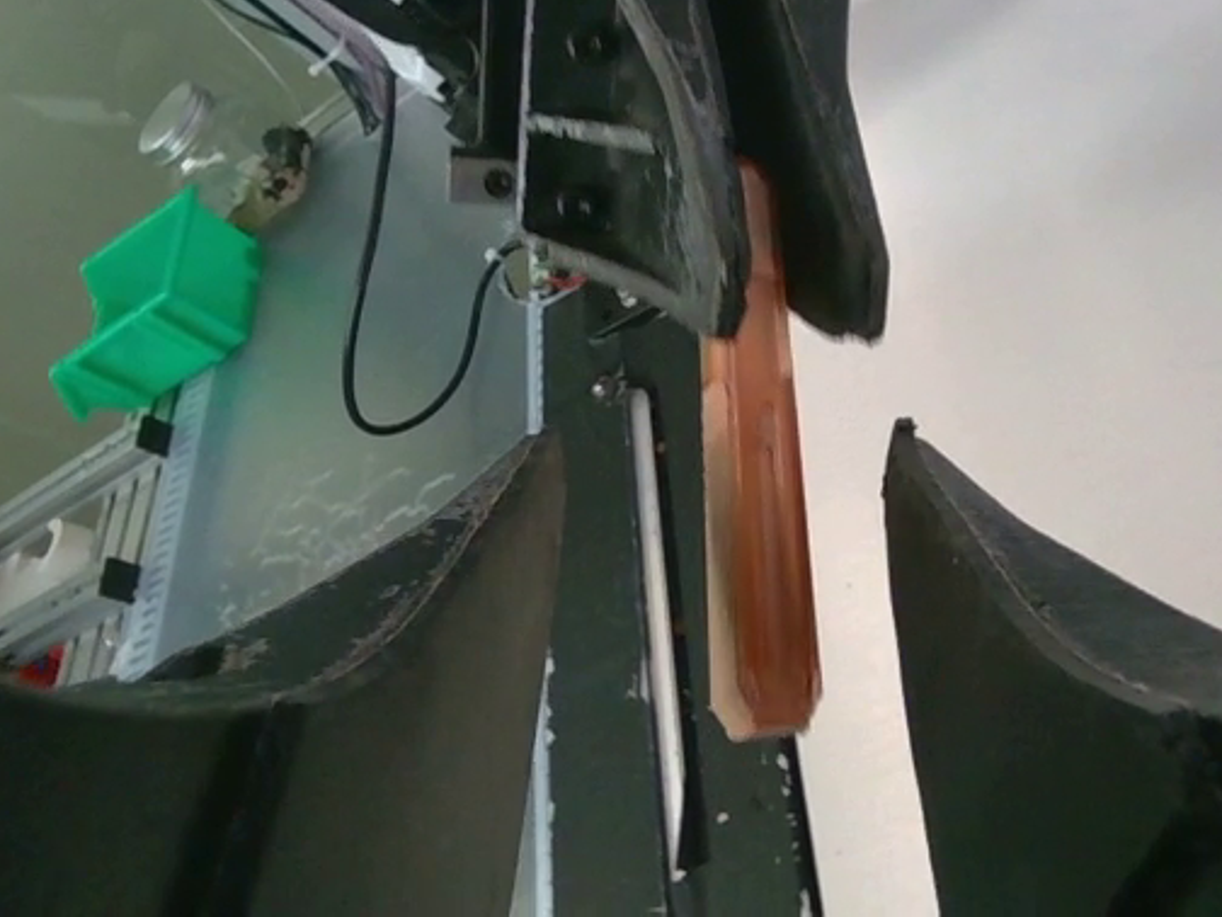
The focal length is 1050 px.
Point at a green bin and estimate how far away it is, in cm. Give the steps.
Pixel: (173, 272)
Edges: (53, 384), (252, 237)
Apparent size = √((252 − 53)² + (384 − 237)²) = 247 px
Physical size ≈ 18.5 cm
Distance = focal length × physical size ÷ apparent size = 1050 × 18.5 ÷ 247 = 78.6 cm
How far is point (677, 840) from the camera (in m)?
0.415
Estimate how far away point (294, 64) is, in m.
0.871
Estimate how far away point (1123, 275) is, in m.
0.427
